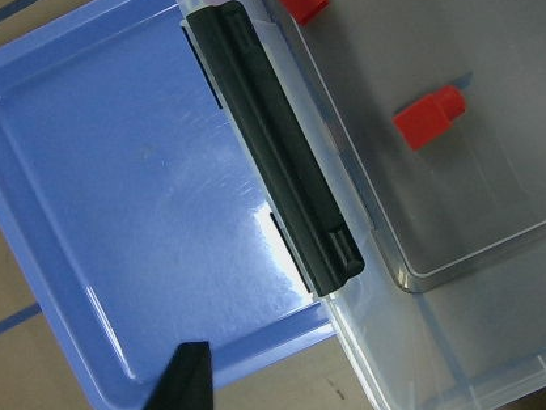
**Question:** What side-to-side motion aligns the claw with the red block at (426, 119)? Answer in centimetres. Roughly is fine.
**Answer:** right 5 cm

**Question:** What side-to-side motion aligns the claw with the blue tray at (118, 180)? Answer in centimetres. Roughly is fine.
**Answer:** left 22 cm

**Question:** how far is the blue tray at (118, 180) in front of gripper along the direction its pointing
Answer in centimetres. Roughly is fine.
**Answer:** 37 cm

**Question:** remaining fingertip advance to the red block at (426, 119)? Answer in centimetres. Roughly is fine.
**Answer:** 33 cm

**Question:** How far above or below the gripper's pointing line does the red block at (426, 119) sit in the in-hand camera? Answer in centimetres. Roughly is fine.
**Answer:** up 3 cm

